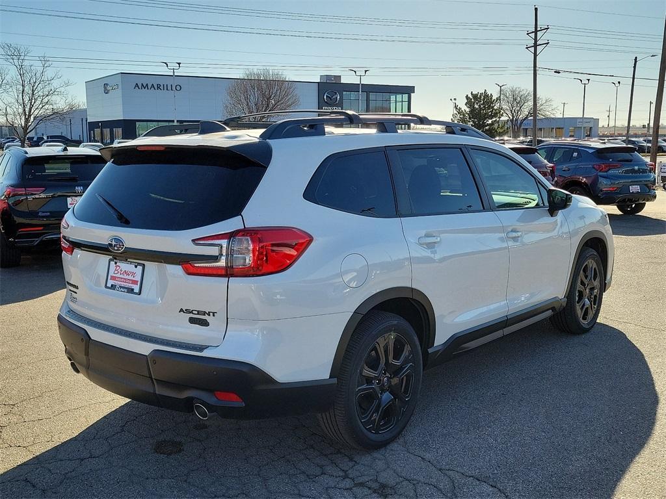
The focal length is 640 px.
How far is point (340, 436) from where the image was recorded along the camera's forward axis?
3.44 m

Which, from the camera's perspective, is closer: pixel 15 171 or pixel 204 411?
pixel 204 411

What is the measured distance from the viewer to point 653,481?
327cm

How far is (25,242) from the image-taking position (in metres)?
8.68

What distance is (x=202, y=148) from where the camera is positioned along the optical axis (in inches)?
130

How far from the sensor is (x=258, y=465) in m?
3.46

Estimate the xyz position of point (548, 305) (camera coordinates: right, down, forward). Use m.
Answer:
(1.71, 0.45, 5.05)

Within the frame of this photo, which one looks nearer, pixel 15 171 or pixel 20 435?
pixel 20 435

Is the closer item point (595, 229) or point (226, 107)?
point (595, 229)

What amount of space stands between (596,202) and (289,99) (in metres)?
56.9

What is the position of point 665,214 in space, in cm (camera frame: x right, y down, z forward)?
(794, -85, 1524)

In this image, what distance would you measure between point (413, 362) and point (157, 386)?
1.49 m

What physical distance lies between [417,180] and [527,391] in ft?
5.64

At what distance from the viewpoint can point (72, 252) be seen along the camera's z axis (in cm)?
369

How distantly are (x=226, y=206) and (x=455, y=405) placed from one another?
2.16 meters

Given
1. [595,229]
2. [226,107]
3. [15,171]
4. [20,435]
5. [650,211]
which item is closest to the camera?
[20,435]

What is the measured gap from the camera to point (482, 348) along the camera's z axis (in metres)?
5.46

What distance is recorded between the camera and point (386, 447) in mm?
3656

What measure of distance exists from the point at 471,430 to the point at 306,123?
2080 mm

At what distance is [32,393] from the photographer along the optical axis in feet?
14.5

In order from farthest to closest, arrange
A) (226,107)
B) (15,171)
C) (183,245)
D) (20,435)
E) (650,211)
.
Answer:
(226,107) → (650,211) → (15,171) → (20,435) → (183,245)

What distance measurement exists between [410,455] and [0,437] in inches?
94.7

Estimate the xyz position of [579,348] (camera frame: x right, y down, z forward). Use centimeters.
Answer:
(207, 84, 537)
